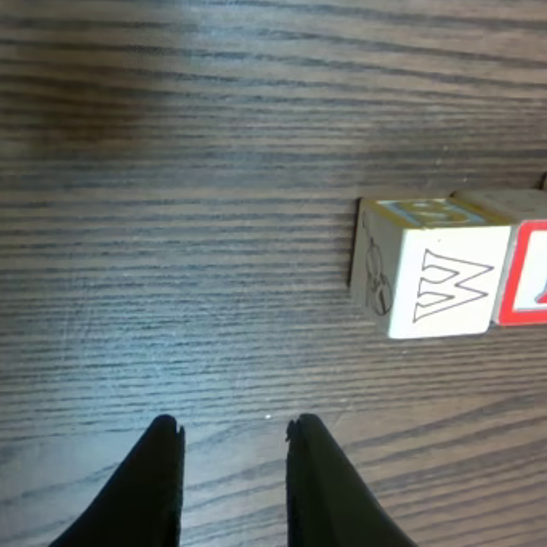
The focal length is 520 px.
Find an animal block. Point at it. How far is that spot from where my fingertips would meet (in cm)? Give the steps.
Where the fingertips would meet: pixel (224, 443), depth: about 9.5 cm
Animal block: pixel (430, 243), depth: about 12.6 cm
Forward = object depth - fingertip depth = 12.6 - 9.5 = 3.1 cm
Right of the fingertips: about 5.0 cm
Down from the fingertips: about -3.8 cm
Straight-line distance = sqrt(forward^2 + right^2 + down^2) = sqrt(3.1^2 + 5.0^2 + (-3.8)^2) = 7.0 cm
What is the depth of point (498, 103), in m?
0.147
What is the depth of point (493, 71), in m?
0.143
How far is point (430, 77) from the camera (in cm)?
14.1
